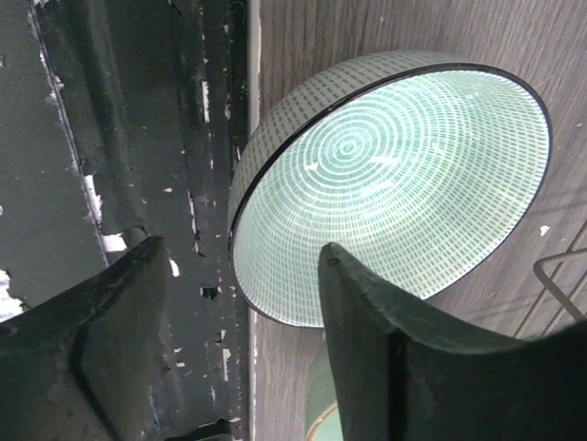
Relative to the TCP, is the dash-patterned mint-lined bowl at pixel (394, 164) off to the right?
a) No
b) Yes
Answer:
b
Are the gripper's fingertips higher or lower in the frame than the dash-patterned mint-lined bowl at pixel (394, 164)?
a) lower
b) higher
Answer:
a
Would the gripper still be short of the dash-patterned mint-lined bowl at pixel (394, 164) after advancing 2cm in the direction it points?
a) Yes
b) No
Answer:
a
